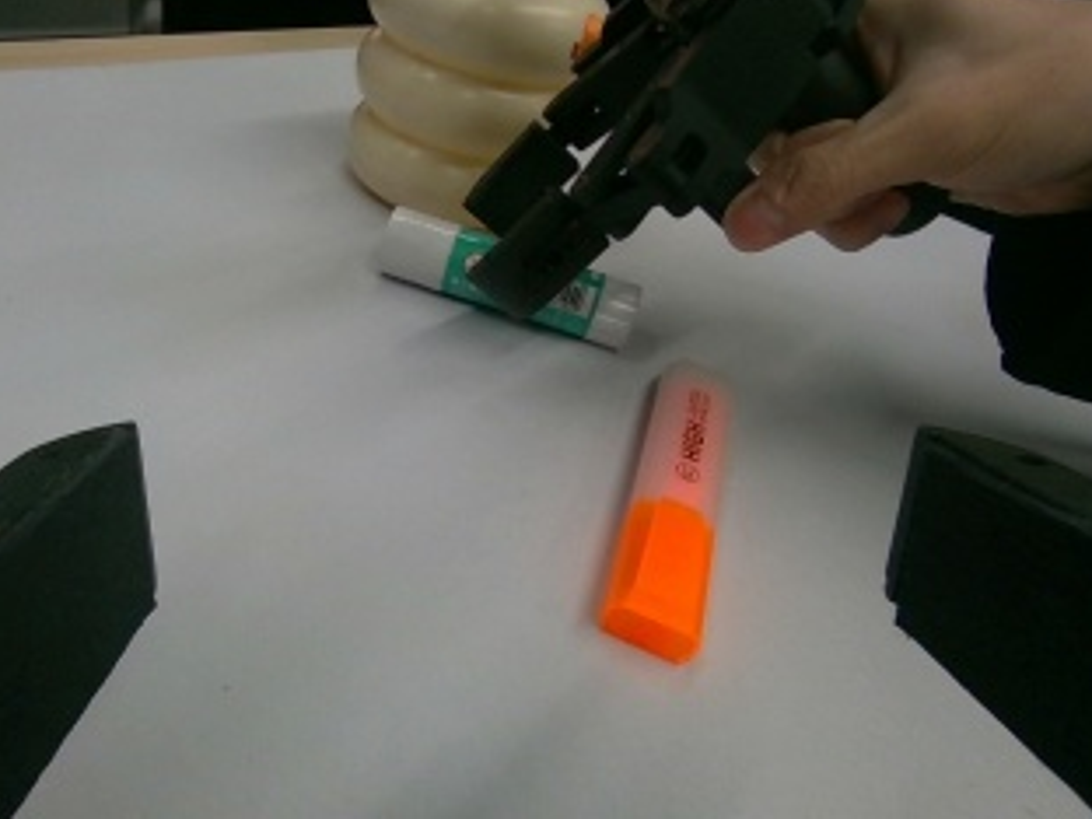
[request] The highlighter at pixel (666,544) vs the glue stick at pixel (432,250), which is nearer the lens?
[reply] the highlighter
